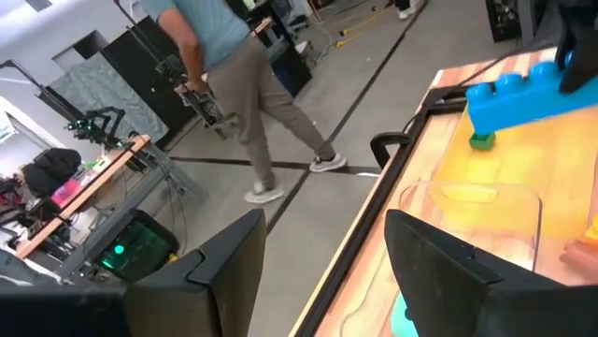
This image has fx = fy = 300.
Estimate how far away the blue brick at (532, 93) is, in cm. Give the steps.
Actual size ~ 5.0 cm
Endpoints: (528, 77), (539, 119)
Apparent size = sqrt((539 - 528)**2 + (119 - 77)**2) = 43 px
Depth = focal length * actual size / apparent size = 300 * 5.0 / 43 = 34.9 cm
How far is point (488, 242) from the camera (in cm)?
43.7
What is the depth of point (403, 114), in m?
2.279
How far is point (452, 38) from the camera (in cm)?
269.2
